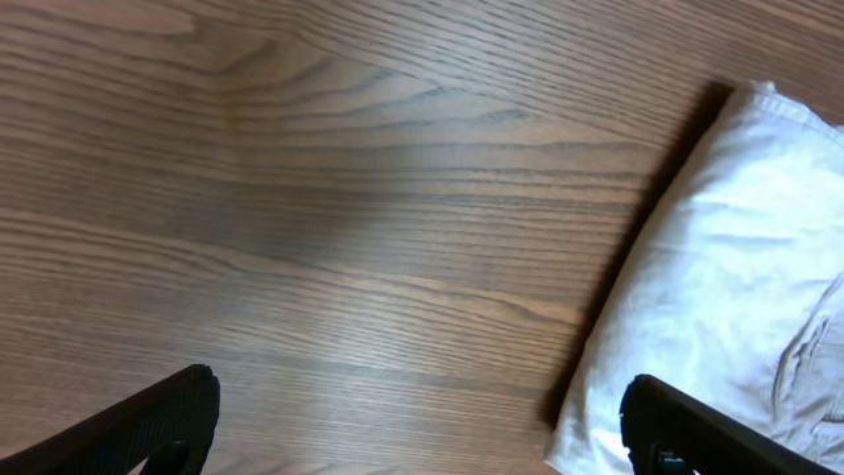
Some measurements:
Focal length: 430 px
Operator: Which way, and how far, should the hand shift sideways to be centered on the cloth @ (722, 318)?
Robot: Around 8.2 inches to the right.
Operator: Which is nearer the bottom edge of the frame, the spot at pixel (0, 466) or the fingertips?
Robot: The spot at pixel (0, 466) is closer to the bottom edge than the fingertips.
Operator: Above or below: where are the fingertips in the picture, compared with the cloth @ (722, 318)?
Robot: In the picture, the fingertips are below the cloth @ (722, 318).
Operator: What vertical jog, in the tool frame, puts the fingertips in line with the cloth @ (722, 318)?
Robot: Move 4.2 inches down.
